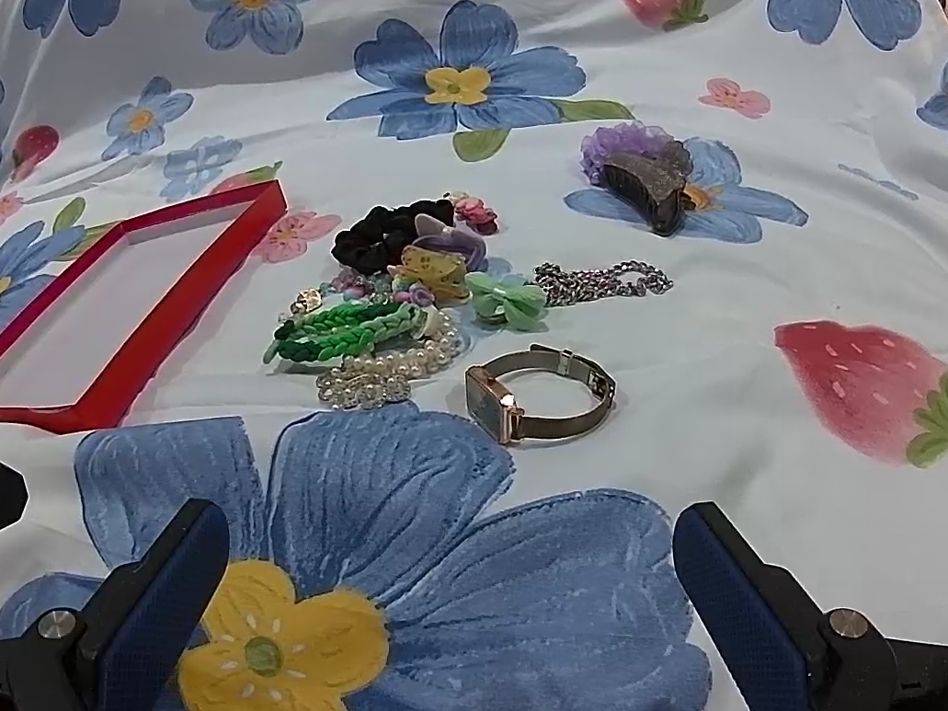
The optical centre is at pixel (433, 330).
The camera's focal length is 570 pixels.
Query: In the camera's frame, with x right, y down, z forward, what is the (x, y, z) position of the watch in inches?
Result: (0.8, 1.1, 9.2)
